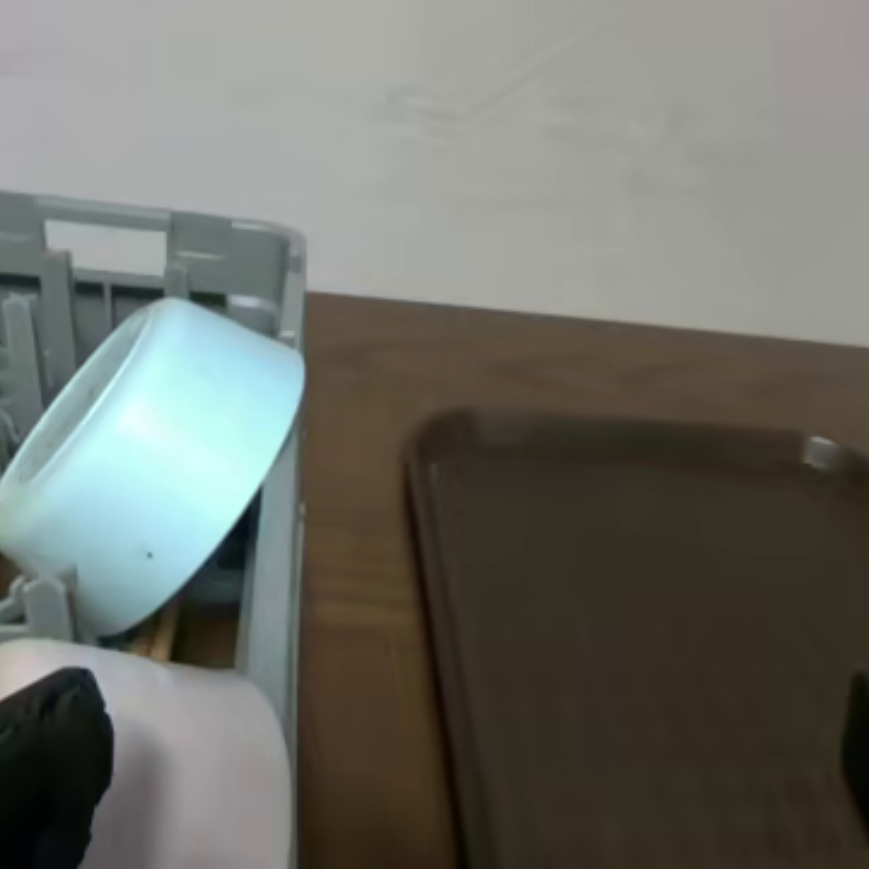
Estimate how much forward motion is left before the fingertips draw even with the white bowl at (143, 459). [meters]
0.125 m
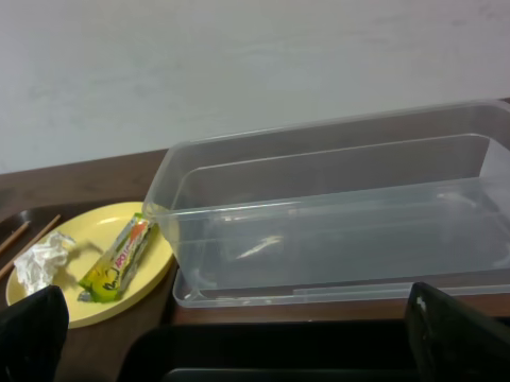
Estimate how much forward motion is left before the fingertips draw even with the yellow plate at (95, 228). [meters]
0.305 m
